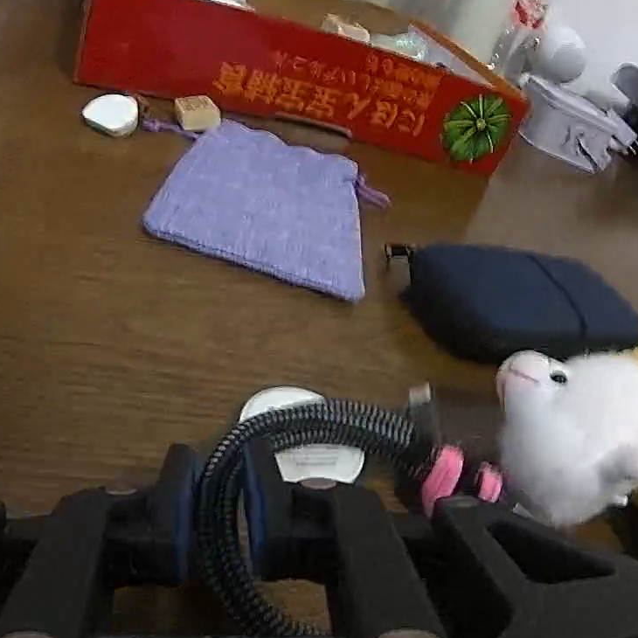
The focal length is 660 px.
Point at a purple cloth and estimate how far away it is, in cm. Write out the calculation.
Position in the image: (262, 203)
Endpoints: (169, 173), (360, 233)
Size in the image = sqrt((360 - 169)^2 + (233 - 173)^2) = 200 px
True size ≈ 9.7 cm
Depth = focal length * true size / size in the image = 660 * 9.7 / 200 = 32.0 cm
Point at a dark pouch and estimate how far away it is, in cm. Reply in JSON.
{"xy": [486, 301], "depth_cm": 25.8}
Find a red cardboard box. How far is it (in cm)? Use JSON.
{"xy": [262, 57], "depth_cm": 38.5}
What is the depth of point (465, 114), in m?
0.43
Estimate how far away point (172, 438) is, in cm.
19.0
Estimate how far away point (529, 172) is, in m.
0.53
